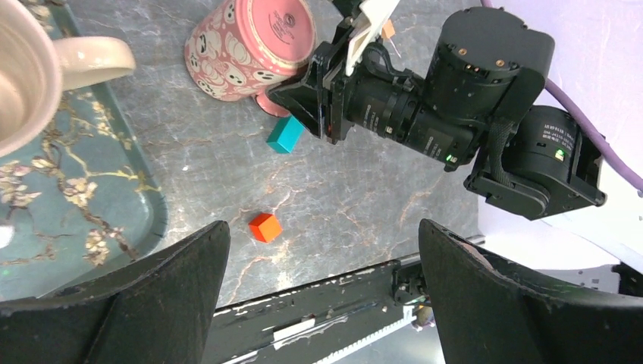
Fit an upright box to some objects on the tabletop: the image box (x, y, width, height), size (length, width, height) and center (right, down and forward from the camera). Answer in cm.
- orange cube: [249, 213, 33, 30], [2.9, 2.9, 2.4], [-7.1, 5.5, 40.0] cm

